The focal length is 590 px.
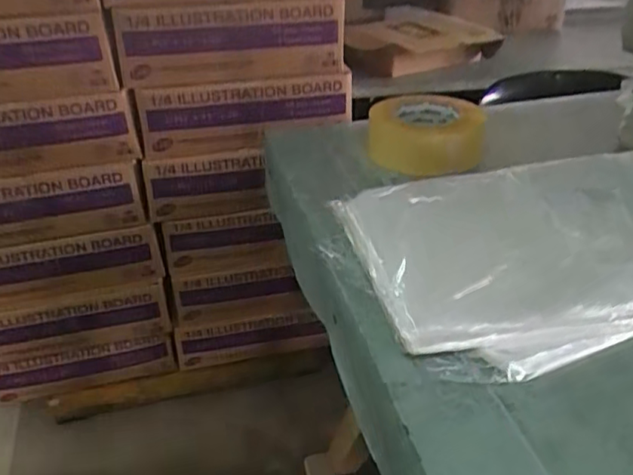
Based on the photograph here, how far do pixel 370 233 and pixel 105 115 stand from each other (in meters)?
0.821

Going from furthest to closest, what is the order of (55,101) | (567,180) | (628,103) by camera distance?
1. (55,101)
2. (628,103)
3. (567,180)

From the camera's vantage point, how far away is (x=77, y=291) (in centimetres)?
128.1

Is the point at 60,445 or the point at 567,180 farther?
the point at 60,445

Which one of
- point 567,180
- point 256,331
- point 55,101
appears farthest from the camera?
point 256,331

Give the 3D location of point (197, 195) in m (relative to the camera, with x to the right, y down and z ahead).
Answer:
(-0.258, -0.092, 1.283)

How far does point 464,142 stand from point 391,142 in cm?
8.8

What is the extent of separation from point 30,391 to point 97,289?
36.7cm

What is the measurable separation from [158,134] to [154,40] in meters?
0.222

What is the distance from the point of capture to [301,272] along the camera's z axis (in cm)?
55.5

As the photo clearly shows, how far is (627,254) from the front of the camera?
503 millimetres

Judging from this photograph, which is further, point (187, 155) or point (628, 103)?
point (187, 155)

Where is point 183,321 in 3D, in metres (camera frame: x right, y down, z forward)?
(-0.307, 0.194, 1.368)

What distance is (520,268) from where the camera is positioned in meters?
0.480

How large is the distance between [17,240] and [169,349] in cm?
42.2

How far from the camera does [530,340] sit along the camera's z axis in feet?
1.391

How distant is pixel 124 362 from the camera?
1.420 m

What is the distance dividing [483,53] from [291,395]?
1.072 meters

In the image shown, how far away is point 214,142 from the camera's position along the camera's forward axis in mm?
1272

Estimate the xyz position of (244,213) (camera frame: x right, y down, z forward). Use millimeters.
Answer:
(-165, -55, 1347)

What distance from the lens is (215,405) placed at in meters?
1.533

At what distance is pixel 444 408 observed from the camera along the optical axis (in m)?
0.387

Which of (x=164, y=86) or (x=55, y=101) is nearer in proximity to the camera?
(x=55, y=101)
